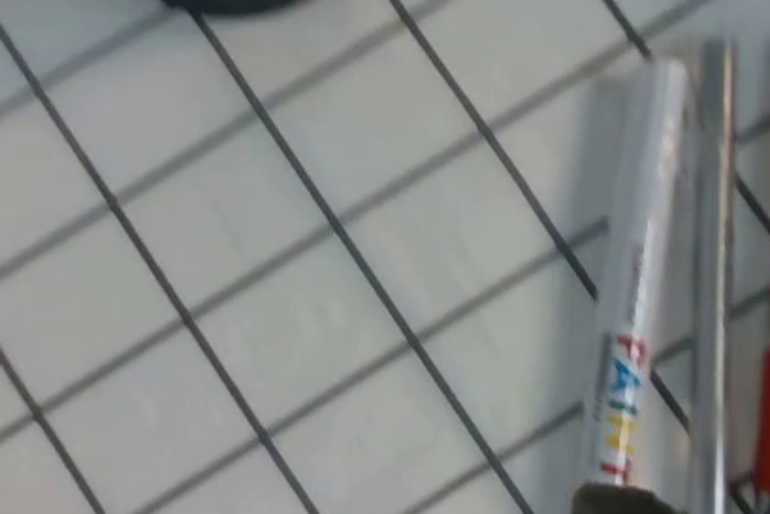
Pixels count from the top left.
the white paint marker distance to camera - 30 cm
